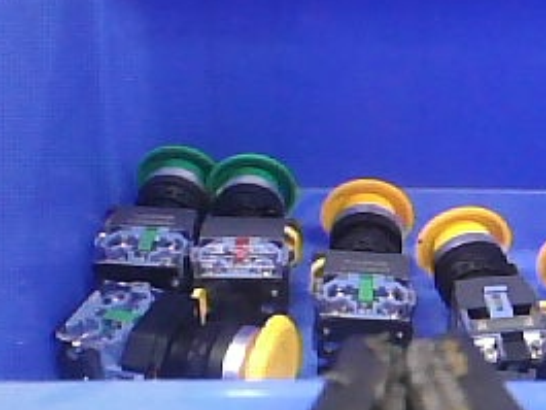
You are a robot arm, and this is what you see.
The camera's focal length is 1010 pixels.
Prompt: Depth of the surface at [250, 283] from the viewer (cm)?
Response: 37 cm.

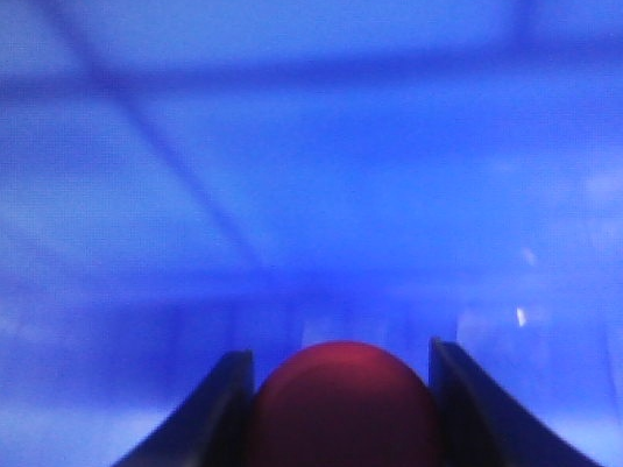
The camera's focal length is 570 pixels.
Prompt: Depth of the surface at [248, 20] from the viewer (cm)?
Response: 8 cm.

